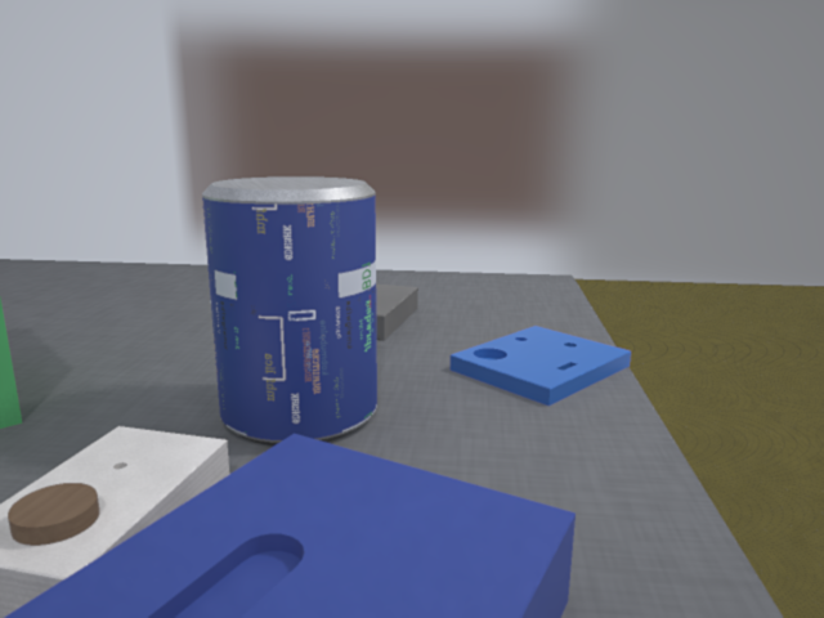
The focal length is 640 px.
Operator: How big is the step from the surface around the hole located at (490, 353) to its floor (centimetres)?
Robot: 0.6 centimeters
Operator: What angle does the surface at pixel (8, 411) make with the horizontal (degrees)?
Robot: 90 degrees
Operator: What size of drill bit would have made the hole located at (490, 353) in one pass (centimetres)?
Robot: 1.9 centimeters
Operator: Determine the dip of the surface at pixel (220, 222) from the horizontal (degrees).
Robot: 90 degrees
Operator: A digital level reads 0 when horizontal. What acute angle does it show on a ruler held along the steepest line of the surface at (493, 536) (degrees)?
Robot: 0 degrees
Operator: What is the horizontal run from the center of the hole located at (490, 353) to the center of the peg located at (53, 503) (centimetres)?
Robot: 23.3 centimeters
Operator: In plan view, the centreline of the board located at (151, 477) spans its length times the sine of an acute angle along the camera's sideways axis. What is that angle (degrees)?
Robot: 13 degrees
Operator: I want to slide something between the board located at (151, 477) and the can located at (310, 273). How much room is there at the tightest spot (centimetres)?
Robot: 2.9 centimeters
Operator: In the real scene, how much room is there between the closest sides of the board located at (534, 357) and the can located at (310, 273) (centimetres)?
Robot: 5.9 centimeters
